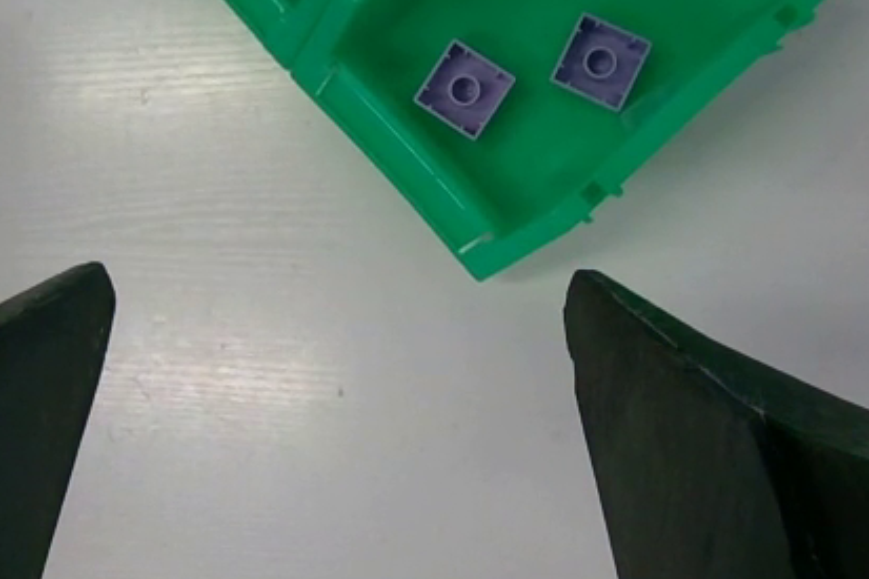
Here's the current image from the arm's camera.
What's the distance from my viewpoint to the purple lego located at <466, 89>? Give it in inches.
About 13.9 inches.
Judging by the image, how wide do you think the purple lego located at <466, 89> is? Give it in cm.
About 3.1 centimeters.
